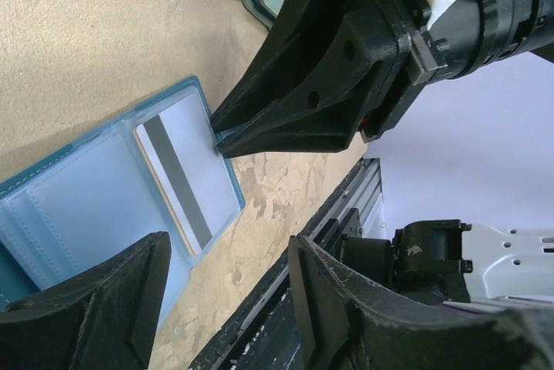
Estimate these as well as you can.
Q1. Straight-line from the fingertips, is the wallet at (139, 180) at most 3 cm away?
(A) No
(B) Yes
A1. (A)

Q2. Is the thin credit card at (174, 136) currently to the right of your hand?
(A) Yes
(B) No
A2. (B)

